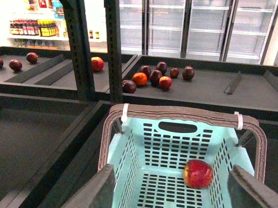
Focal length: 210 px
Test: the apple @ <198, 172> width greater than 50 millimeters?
Yes
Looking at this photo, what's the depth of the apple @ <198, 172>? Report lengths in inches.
Its depth is about 22.4 inches.
